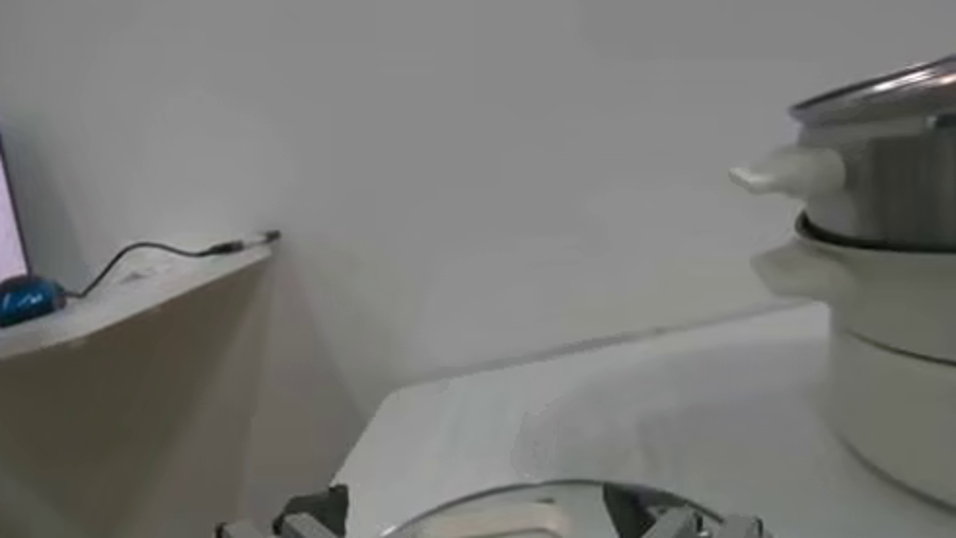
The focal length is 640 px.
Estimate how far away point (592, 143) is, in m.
0.678
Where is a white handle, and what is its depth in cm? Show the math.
Location: (799, 174)
Edges: (729, 172), (844, 172)
Apparent size = 844 − 729 = 115 px
Real size ≈ 6.1 cm
Distance from the camera = focal length × real size / apparent size = 640 × 6.1 / 115 = 33.9 cm
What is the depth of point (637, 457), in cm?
48.4
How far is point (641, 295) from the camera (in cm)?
72.1
